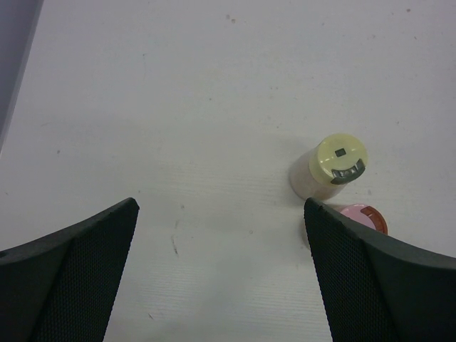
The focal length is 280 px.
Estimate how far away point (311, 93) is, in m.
0.384
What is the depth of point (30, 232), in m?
0.357
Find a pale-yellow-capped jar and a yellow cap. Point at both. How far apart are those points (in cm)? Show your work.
Pale-yellow-capped jar: pixel (323, 170), depth: about 25.6 cm
Yellow cap: pixel (338, 162), depth: about 25.6 cm
Gap across the image: about 1.5 cm
Depth gap = 25.6 - 25.6 = 0.0 cm
Total distance = sqrt(gap across the image^2 + depth gap^2) = sqrt(1.5^2 + 0.0^2) = 1.5 cm
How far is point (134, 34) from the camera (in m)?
0.414
